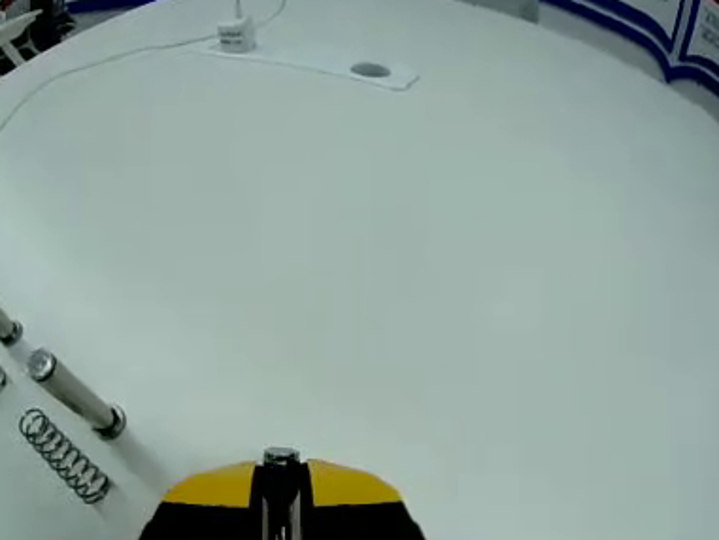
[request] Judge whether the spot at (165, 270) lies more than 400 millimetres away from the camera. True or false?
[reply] false
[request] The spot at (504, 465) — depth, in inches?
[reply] 5.7 inches
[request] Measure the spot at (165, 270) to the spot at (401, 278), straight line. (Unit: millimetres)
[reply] 125 millimetres
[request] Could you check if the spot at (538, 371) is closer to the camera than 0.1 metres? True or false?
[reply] false
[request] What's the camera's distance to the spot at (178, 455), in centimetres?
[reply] 13.5 centimetres
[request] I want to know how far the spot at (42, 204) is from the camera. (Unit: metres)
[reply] 0.225 metres
